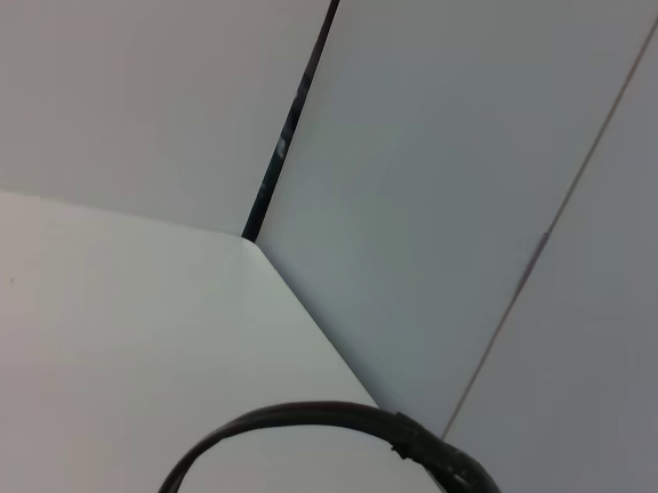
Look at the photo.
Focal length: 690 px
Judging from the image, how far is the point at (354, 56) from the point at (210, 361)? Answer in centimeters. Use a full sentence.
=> The point at (354, 56) and the point at (210, 361) are 35.0 cm apart.
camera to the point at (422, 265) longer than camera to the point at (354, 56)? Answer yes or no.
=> No
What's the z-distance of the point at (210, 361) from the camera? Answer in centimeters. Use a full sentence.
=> From the viewpoint of this photo, the point at (210, 361) is 55.7 cm away.
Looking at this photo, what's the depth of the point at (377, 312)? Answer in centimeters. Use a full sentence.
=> Seen from the camera, the point at (377, 312) lies at a depth of 62.6 cm.
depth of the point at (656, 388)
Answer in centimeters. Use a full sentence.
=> Judging by eye, the point at (656, 388) is 39.8 cm from the camera.
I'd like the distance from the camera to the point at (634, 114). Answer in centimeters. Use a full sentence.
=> The point at (634, 114) is at a depth of 43.2 cm.
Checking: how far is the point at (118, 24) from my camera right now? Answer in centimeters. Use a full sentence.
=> The point at (118, 24) is at a depth of 66.7 cm.
